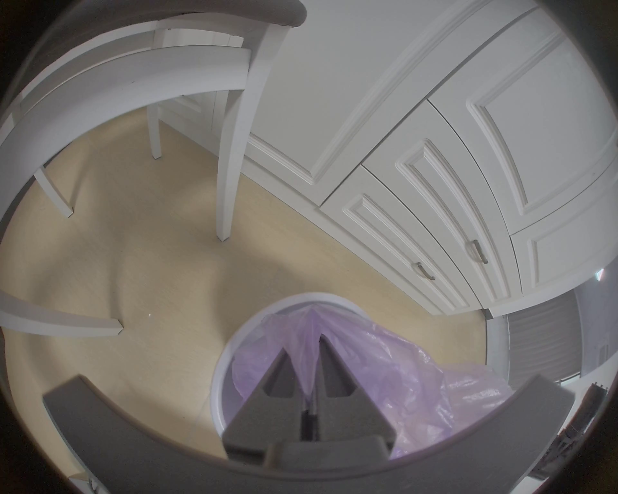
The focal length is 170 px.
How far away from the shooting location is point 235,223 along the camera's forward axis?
429 mm

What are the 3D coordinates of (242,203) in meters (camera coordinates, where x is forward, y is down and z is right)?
(0.459, -0.128, -0.192)

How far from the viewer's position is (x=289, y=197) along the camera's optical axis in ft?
1.638

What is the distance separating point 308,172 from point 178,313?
448 mm

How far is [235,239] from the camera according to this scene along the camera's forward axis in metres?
0.412

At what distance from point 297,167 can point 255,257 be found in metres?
0.256

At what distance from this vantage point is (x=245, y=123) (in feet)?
0.502

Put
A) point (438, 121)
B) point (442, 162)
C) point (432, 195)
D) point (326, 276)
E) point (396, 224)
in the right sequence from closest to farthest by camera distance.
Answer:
point (438, 121)
point (442, 162)
point (432, 195)
point (396, 224)
point (326, 276)

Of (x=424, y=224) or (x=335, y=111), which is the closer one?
(x=335, y=111)

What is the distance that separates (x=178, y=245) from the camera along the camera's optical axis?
33.8 centimetres

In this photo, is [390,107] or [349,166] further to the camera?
[349,166]

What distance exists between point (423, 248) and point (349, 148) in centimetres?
34.2

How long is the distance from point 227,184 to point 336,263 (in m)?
0.403

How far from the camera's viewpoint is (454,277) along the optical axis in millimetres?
440

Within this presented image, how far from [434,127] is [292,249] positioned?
440 mm

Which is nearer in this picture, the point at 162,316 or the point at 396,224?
the point at 162,316

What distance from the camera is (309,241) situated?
0.519 meters

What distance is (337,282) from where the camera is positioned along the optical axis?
509mm

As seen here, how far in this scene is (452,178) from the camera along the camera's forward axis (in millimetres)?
257

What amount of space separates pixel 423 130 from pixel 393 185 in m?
0.132

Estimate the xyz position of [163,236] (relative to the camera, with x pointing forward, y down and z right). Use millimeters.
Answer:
(324, -27, -348)

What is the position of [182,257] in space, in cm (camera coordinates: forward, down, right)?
(33.3, 2.2, -29.4)

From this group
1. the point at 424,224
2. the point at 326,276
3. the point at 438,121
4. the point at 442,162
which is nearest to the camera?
the point at 438,121
